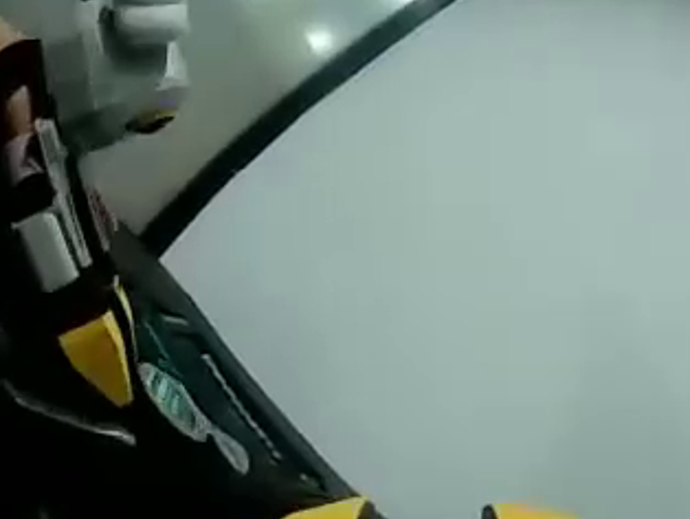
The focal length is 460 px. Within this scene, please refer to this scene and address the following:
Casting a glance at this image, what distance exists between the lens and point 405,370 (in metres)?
0.669

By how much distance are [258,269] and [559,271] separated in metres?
0.537

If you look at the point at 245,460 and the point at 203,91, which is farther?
the point at 203,91

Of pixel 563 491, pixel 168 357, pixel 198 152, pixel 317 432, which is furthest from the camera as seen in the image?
pixel 198 152

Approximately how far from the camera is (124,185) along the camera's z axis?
92.5cm

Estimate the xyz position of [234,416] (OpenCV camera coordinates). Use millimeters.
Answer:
(-95, 127, 362)

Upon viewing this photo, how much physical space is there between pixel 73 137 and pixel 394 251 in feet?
2.090

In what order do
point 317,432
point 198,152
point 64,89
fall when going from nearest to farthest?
1. point 64,89
2. point 317,432
3. point 198,152

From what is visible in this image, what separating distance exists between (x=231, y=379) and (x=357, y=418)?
25.4cm

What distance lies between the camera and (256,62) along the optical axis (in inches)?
38.42

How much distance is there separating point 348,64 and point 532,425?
3.037ft

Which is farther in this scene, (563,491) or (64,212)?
(563,491)

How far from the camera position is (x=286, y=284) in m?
0.830

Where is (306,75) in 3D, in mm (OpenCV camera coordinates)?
(-107, -447, 1078)

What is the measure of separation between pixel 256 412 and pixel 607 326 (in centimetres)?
48.8

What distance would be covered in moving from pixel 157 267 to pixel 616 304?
0.814 metres

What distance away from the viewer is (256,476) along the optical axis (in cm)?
28.2

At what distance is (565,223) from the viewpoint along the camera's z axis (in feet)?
2.264

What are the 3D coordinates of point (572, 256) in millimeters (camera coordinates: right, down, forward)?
(349, -8, 656)

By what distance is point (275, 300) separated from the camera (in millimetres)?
822

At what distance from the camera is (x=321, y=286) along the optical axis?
79.9 centimetres

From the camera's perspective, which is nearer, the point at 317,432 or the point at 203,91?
the point at 317,432

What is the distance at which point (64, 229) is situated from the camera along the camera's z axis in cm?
16.8
